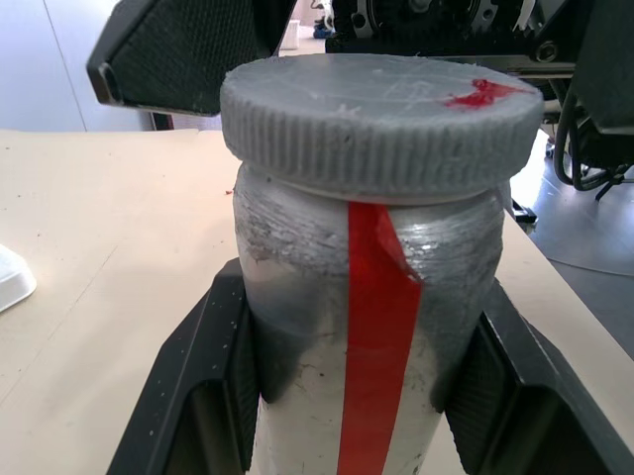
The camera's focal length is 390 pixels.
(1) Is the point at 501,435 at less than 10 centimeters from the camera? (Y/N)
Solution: Y
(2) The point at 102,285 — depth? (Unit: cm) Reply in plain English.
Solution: The estimated depth of the point at 102,285 from the camera is 31 centimeters.
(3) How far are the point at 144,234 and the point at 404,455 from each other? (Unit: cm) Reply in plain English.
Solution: Straight-line distance, the point at 144,234 to the point at 404,455: 35 centimeters.
